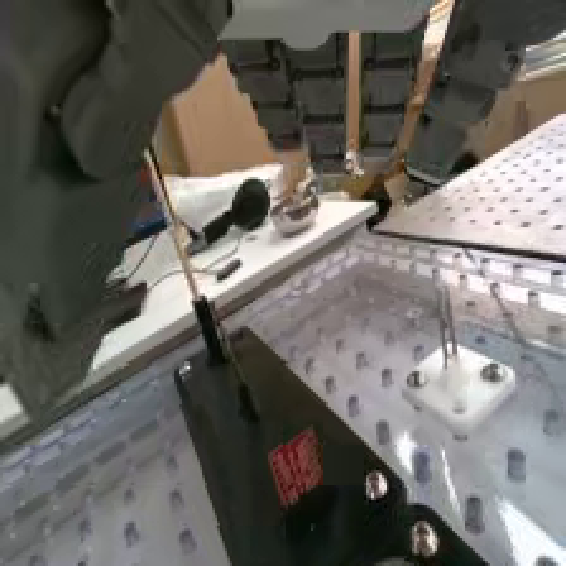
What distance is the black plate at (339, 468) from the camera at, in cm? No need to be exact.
15 cm.
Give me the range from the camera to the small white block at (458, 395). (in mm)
162 mm.
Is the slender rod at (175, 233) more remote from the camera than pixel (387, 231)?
No.
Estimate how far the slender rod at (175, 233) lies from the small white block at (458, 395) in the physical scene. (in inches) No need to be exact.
8 in.
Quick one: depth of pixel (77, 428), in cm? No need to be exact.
28 cm.
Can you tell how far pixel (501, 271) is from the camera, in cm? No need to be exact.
25 cm.
